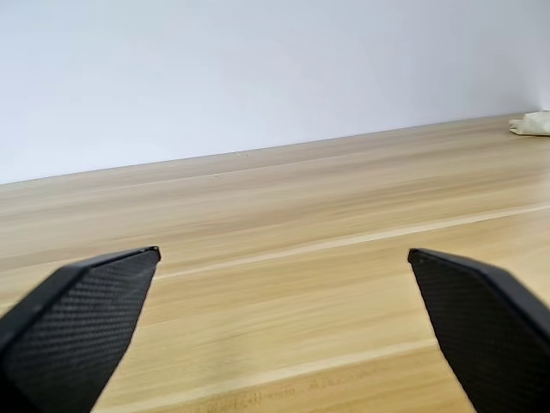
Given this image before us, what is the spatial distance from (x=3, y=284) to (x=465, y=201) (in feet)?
1.672

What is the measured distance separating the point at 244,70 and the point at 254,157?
163 mm

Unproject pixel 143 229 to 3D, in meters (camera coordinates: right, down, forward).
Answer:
(-0.171, 0.006, 0.331)

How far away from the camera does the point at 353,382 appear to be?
149 mm

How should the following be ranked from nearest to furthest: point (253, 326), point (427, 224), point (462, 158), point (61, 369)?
point (61, 369) < point (253, 326) < point (427, 224) < point (462, 158)

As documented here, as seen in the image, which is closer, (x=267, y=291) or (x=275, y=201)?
(x=267, y=291)

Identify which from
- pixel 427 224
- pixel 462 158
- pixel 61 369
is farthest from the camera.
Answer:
pixel 462 158

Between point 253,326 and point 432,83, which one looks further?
point 432,83

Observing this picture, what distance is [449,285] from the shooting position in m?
0.072

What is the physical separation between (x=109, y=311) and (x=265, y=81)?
544mm

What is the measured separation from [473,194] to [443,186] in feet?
0.118

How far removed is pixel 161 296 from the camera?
221 mm

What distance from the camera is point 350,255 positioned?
0.819ft

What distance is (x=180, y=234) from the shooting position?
0.312m

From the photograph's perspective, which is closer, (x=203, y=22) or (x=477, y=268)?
(x=477, y=268)

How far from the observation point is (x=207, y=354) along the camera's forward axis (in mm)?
170

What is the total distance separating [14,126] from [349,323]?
670 mm

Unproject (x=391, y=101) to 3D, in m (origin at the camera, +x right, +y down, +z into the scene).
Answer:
(0.253, -0.277, 0.585)

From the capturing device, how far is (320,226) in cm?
29.8

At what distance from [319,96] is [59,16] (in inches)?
18.87

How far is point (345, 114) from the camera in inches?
22.87

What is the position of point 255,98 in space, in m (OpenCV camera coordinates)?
(-0.047, -0.257, 0.531)

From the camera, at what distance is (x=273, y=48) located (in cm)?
49.5
